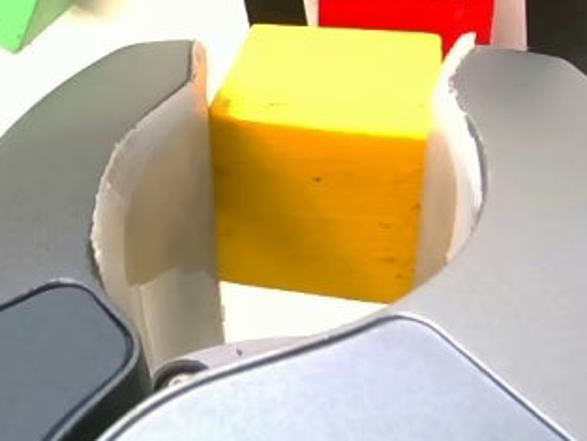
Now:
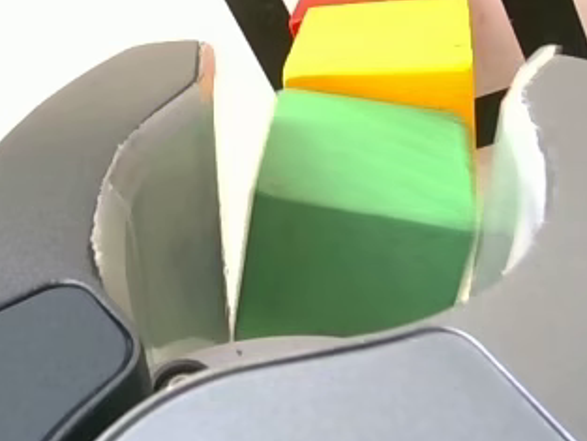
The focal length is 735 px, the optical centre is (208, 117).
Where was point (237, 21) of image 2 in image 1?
out of view
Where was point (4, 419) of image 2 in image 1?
on the gripper
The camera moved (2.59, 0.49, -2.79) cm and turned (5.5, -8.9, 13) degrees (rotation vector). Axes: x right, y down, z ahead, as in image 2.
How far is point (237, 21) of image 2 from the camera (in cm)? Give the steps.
Match in image 1: out of view, so can't triangulate
Depth ≈ 24.8 cm
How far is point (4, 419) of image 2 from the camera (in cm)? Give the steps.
Match in image 1: it moves with the camera, so can't triangulate
Depth ≈ 6.2 cm
